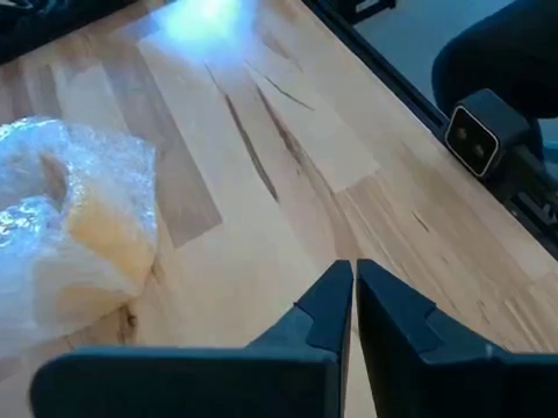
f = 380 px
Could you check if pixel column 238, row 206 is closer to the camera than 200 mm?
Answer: no
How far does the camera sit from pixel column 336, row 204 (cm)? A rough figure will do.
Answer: 29 cm
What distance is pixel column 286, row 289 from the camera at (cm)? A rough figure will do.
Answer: 27 cm
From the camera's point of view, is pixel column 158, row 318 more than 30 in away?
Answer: no
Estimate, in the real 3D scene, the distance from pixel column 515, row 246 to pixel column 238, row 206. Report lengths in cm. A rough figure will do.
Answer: 21 cm
